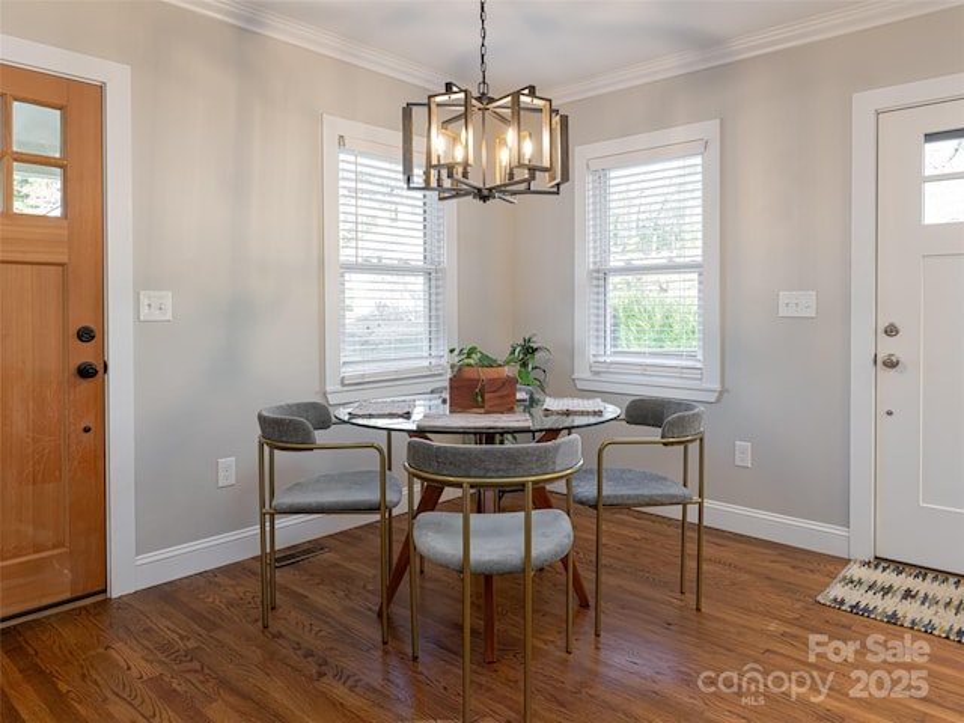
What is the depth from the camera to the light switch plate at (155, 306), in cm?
277.9
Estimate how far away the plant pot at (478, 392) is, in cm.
253.7
